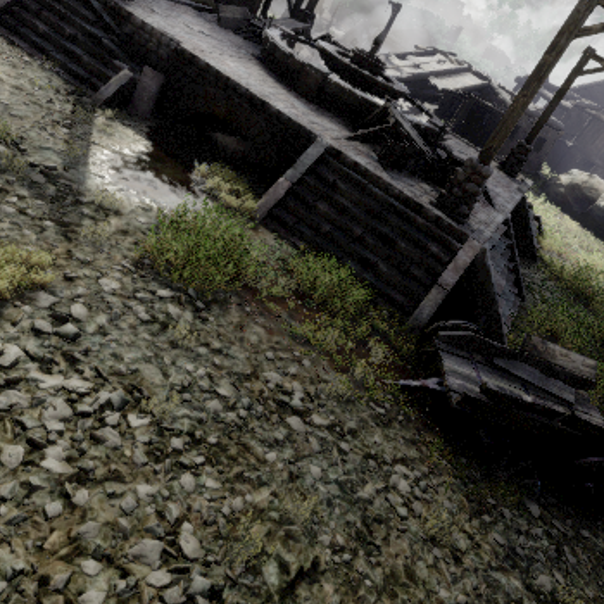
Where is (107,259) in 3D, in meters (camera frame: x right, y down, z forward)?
(-2.59, -0.59, 7.52)

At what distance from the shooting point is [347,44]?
58.7 meters

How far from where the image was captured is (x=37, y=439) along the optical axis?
16.2ft

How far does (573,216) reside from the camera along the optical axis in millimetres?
28448

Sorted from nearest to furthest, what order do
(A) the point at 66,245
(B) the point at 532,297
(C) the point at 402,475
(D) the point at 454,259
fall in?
(C) the point at 402,475 < (A) the point at 66,245 < (D) the point at 454,259 < (B) the point at 532,297

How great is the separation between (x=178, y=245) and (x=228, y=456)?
131 inches

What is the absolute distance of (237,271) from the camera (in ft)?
28.3

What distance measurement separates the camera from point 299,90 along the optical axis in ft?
46.2

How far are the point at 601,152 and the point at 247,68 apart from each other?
32679 millimetres

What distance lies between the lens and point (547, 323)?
12.5 meters

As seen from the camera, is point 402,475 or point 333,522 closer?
point 333,522

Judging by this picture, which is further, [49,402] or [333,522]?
[333,522]

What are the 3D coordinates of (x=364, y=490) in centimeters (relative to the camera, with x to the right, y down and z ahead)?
(72, 210, 629)

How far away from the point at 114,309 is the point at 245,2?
26683 millimetres

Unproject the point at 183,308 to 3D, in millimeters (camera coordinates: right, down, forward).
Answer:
(-1551, 58, 7434)

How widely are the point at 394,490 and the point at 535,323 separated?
7.57 m

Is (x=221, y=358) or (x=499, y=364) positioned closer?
(x=221, y=358)

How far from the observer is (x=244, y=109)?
1176 cm

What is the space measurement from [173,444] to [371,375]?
327cm

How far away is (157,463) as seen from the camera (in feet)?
17.7

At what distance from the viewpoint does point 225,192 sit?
10.8 metres

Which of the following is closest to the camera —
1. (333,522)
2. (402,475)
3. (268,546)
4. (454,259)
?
(268,546)

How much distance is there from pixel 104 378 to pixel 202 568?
2173 millimetres
